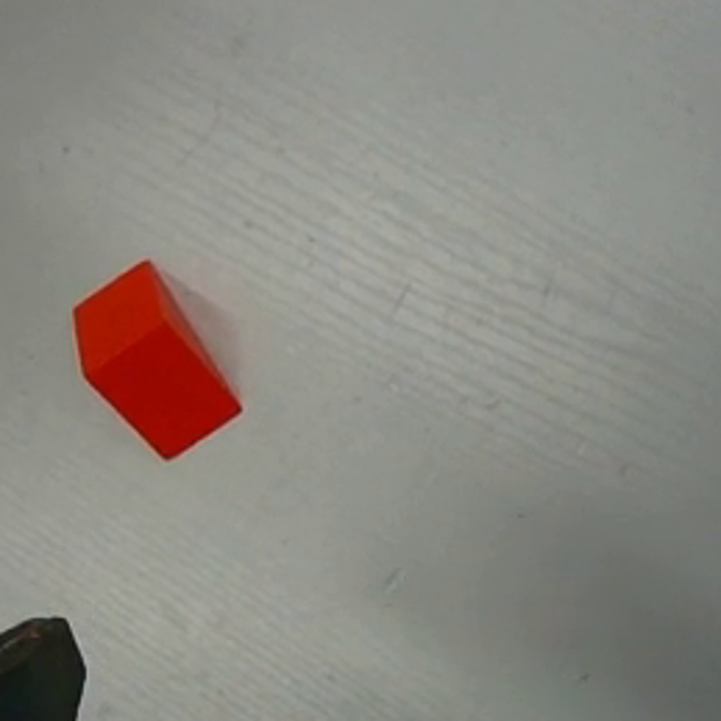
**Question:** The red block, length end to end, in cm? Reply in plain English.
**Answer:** around 4.6 centimeters

